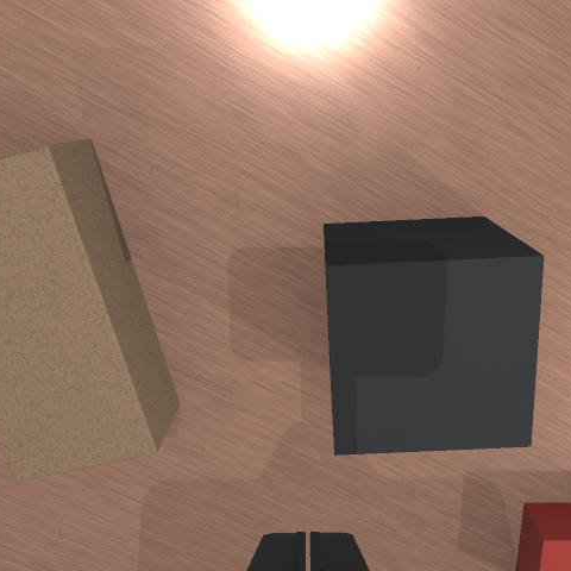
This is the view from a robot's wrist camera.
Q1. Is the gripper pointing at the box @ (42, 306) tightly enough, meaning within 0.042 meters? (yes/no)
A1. no

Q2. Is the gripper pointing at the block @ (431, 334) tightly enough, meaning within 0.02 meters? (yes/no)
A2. no

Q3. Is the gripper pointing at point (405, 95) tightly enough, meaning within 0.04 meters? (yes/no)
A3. no

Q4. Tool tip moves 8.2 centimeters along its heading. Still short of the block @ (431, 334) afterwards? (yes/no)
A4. no

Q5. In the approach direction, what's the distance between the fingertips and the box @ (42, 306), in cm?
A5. 9.1 centimeters

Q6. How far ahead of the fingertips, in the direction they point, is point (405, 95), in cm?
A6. 12.6 centimeters

